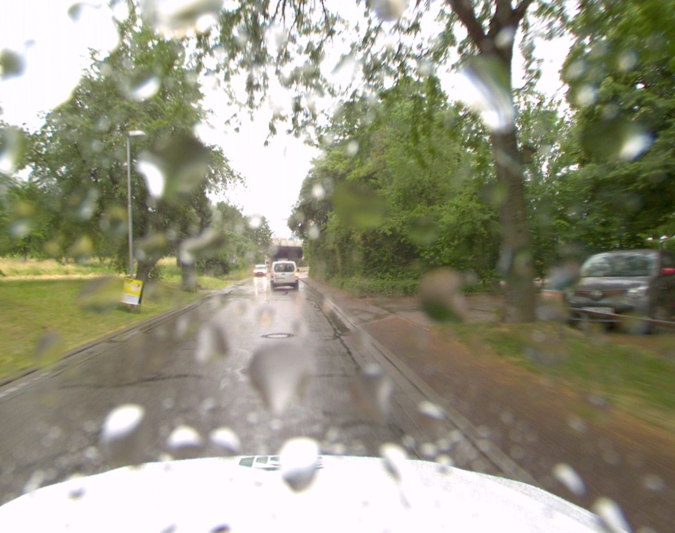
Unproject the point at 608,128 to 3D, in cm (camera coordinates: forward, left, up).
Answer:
(2281, -1103, 565)

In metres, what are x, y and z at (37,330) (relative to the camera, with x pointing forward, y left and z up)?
(10.55, 6.71, -1.39)

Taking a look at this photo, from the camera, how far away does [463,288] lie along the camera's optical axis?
21216mm

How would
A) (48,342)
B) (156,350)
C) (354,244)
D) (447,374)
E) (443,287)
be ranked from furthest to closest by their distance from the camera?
(354,244)
(443,287)
(48,342)
(156,350)
(447,374)

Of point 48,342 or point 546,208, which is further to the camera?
point 546,208

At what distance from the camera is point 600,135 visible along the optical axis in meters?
22.8

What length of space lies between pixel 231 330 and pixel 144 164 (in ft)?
40.4

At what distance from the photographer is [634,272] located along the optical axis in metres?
10.2

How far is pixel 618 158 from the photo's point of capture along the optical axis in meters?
22.4

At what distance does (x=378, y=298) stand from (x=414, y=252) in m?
2.65

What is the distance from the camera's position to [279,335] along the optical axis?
1071cm

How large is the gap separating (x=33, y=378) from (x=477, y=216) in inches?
660

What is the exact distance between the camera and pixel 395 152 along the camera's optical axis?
87.0ft

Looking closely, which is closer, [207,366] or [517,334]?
[207,366]

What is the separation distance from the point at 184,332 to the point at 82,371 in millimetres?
4134

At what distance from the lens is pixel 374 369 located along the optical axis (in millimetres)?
7428

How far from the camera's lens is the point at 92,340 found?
10579 millimetres

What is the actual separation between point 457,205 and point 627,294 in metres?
11.9

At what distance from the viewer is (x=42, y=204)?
68.1 ft

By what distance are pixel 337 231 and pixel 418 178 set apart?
16.1 ft

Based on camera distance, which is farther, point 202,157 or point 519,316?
point 202,157

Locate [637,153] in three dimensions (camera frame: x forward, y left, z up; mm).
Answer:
(22372, -11917, 4547)

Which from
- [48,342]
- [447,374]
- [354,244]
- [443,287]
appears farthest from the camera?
[354,244]
